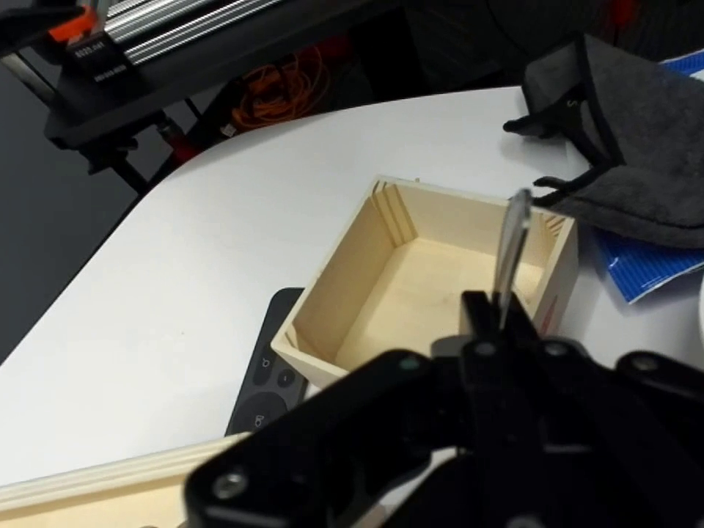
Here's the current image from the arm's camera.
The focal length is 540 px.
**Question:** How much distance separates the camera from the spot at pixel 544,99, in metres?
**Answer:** Approximately 0.385 metres.

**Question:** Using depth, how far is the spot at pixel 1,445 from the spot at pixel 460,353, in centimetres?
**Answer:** Somewhere around 43.6 centimetres.

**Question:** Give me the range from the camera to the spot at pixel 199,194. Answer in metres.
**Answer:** Roughly 0.511 metres.

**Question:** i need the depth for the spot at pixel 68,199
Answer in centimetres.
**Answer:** Around 157.5 centimetres.

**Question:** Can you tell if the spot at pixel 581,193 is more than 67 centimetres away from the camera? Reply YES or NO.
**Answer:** NO

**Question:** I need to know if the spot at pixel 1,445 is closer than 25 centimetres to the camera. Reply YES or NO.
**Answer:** NO

